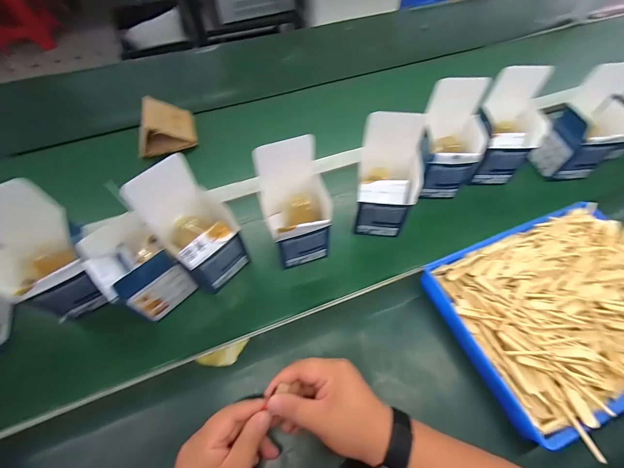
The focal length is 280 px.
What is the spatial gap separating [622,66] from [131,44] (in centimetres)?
250.7

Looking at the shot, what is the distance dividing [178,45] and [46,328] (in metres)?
1.720

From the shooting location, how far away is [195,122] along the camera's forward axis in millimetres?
641

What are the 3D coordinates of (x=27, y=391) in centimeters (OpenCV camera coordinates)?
(-51.4, 28.5, 50.7)

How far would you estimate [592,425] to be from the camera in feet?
0.995

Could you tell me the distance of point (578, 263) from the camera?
1.320 feet

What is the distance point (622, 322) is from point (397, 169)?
1.151 ft

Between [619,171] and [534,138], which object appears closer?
[534,138]

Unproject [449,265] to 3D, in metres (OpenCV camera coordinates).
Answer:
(0.206, 0.048, 0.419)

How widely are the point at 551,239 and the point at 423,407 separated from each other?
31.4 centimetres

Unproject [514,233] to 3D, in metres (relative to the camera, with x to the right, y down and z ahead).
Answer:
(0.330, 0.000, 0.457)

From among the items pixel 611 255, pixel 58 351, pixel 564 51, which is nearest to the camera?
pixel 611 255

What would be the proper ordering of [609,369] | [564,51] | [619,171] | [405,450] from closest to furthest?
[405,450] < [609,369] < [619,171] < [564,51]

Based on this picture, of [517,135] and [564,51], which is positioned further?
[564,51]

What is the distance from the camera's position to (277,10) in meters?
1.891

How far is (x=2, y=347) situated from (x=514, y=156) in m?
0.859

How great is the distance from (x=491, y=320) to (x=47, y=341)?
71.7 centimetres

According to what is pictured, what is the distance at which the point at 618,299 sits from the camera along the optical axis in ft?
1.227

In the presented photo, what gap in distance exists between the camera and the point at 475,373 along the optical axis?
378 mm

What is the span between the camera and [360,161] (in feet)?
1.411

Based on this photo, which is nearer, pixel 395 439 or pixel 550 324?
pixel 395 439

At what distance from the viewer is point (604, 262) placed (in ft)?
1.295

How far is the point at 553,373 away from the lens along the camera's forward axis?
0.339 m
